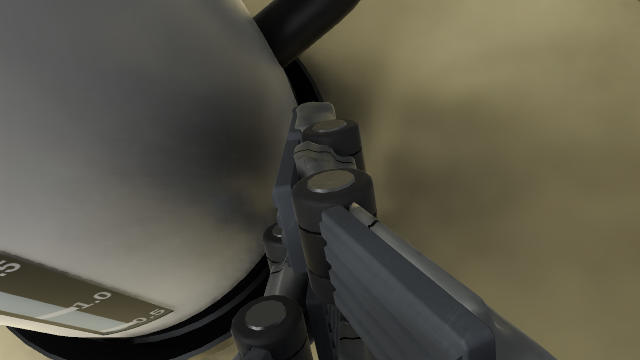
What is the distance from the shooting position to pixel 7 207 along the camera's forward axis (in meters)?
0.087

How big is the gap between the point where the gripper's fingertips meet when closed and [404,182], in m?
0.082

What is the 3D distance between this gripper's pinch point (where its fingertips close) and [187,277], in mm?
48

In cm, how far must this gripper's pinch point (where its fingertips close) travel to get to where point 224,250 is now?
3.6

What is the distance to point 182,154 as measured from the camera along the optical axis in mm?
115

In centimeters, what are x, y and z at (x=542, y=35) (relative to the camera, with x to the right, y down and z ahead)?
(11.3, -7.4, 23.2)

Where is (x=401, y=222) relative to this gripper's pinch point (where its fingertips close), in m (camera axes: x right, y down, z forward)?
(0.036, 0.004, 0.065)

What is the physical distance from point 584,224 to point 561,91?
0.216 feet

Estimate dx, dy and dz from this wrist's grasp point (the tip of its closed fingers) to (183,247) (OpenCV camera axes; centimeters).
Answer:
(-4.2, 0.5, -1.0)

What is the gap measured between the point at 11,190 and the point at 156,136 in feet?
0.100

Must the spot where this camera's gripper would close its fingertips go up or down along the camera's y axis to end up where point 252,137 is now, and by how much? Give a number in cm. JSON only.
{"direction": "up", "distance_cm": 2.9}

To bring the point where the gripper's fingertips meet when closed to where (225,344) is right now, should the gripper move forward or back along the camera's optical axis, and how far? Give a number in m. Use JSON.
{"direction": "forward", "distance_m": 0.047}

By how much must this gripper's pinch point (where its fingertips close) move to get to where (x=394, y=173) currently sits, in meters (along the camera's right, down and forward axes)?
(0.034, -0.019, 0.074)

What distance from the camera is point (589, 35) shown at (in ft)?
0.750

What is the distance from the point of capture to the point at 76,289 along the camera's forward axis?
0.120 meters

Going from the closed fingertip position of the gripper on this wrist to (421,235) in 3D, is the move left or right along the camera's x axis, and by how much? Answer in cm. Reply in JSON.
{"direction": "right", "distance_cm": 4.5}

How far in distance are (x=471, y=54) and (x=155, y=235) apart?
184 mm

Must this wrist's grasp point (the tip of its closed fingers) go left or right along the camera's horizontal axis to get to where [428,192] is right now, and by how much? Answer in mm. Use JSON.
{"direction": "right", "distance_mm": 49}

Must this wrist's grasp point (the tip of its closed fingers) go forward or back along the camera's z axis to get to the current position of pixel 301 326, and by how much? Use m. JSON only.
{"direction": "back", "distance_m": 0.055}

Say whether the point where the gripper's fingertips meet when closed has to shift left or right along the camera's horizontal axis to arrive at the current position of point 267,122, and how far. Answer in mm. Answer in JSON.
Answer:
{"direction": "left", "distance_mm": 19}
